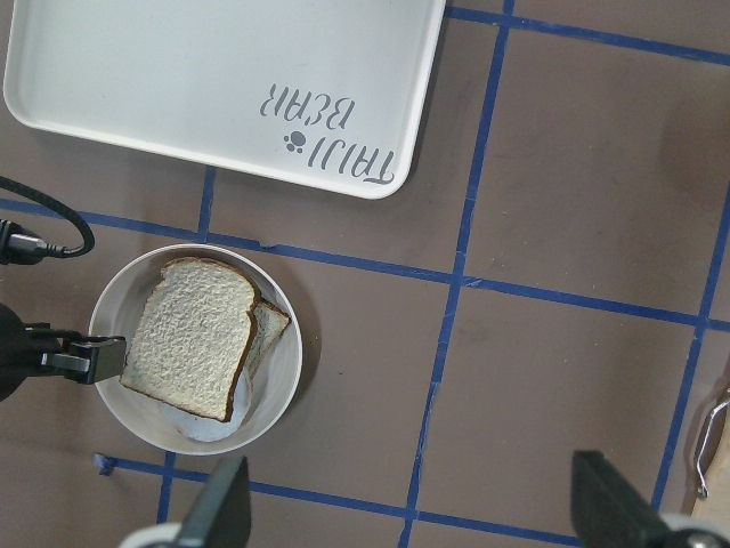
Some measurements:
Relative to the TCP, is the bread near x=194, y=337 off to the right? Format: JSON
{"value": false}
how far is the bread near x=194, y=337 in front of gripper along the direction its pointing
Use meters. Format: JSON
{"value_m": 0.319}
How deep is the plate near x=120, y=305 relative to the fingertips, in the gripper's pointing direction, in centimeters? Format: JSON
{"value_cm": 34.1}
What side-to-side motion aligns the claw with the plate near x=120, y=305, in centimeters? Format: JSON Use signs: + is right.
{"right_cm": -24.7}
